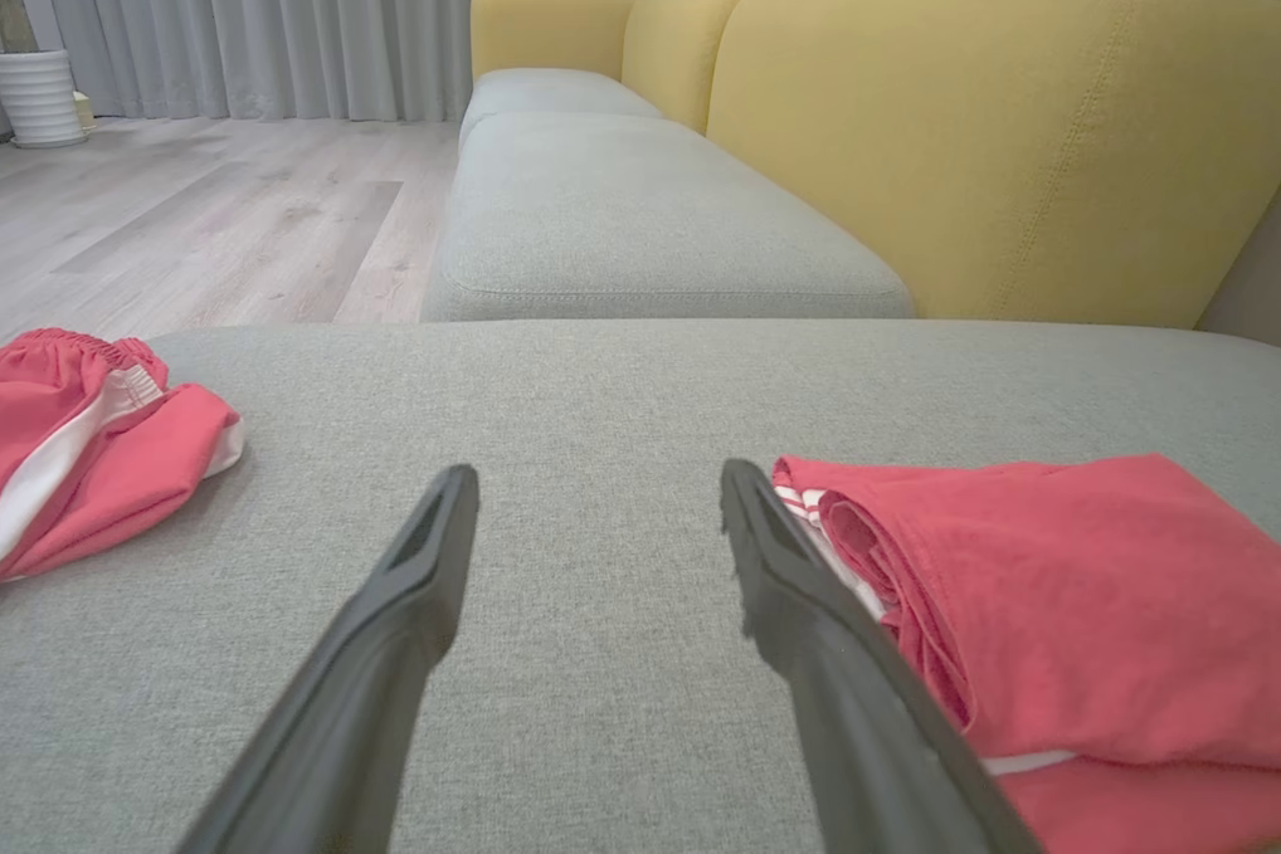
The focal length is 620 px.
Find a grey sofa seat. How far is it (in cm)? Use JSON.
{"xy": [44, 732], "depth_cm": 19.7}
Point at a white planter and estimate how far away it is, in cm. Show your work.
Position in the image: (33, 84)
Edge pixels: (1, 104), (74, 87)
Size in pixels = sqrt((74 - 1)^2 + (104 - 87)^2) = 75 px
True size: about 28.9 cm
Distance = focal length * true size / size in pixels = 620 * 28.9 / 75 = 238.9 cm
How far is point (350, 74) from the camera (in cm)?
324.5
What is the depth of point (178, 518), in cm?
27.6
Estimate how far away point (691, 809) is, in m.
0.191
